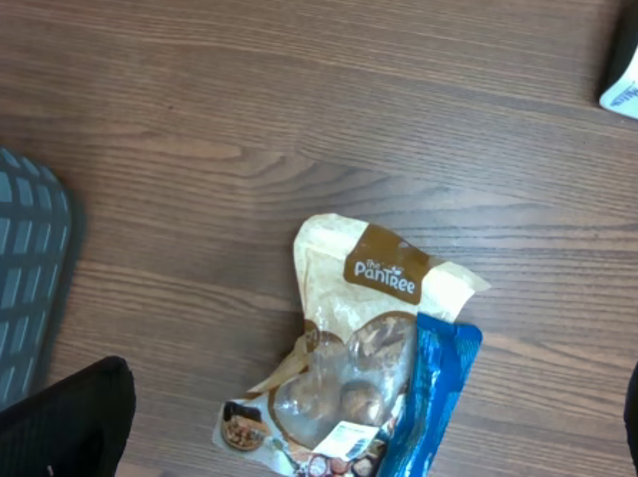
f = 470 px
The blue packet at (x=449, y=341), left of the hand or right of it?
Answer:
right
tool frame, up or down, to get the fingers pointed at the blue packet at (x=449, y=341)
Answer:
Down.
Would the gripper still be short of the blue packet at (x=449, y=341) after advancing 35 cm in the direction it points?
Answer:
Nope.
